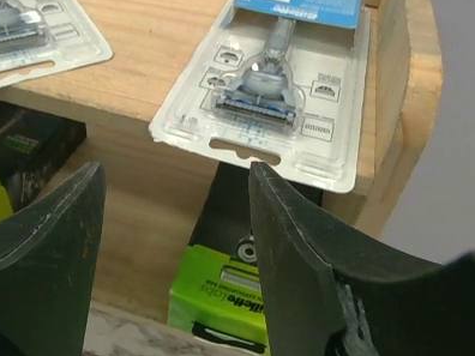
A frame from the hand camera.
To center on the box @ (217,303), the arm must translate right.
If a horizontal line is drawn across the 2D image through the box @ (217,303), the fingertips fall above it.
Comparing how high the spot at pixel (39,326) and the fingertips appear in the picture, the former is lower.
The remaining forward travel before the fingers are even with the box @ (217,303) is 32mm.
